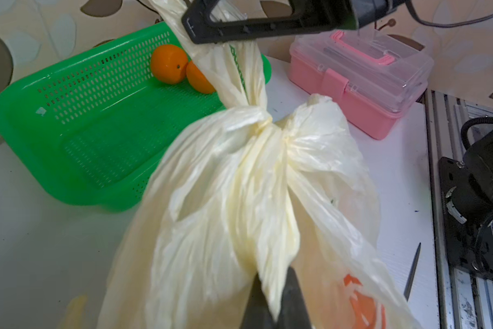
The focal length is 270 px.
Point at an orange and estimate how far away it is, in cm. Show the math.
Pixel: (170, 58)
Edges: (150, 60), (186, 66)
Size in pixels = √((186 - 150)² + (66 - 60)²) = 36 px
Physical size ≈ 6.9 cm
Depth = focal length × physical size / size in pixels = 270 × 6.9 / 36 = 51.8 cm
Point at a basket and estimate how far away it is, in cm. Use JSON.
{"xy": [88, 119], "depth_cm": 49.2}
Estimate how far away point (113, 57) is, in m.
0.496
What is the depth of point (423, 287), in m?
0.373
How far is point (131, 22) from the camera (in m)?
0.684
